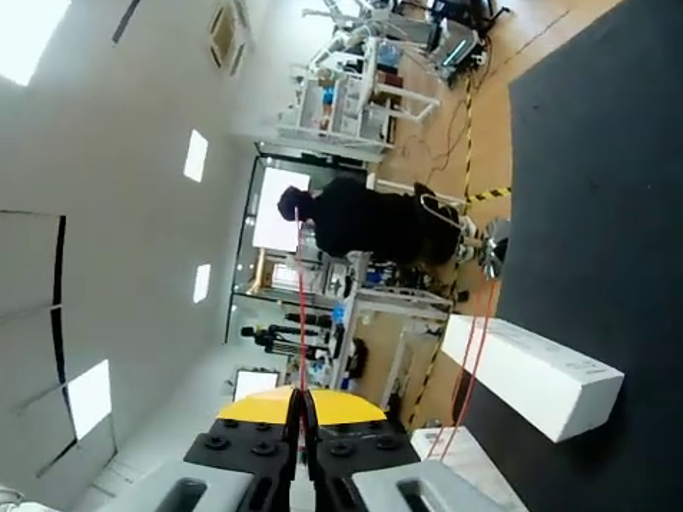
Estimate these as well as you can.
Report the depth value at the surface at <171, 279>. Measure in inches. It's about 129.0 inches away.
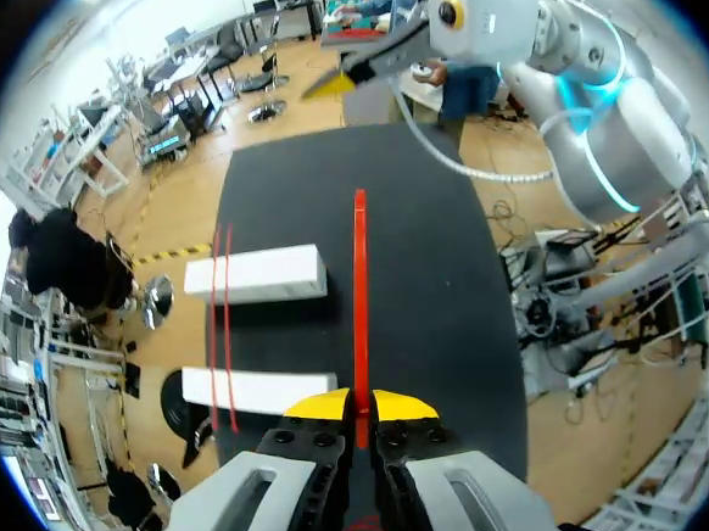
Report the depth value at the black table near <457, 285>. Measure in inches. It's about 20.5 inches away.
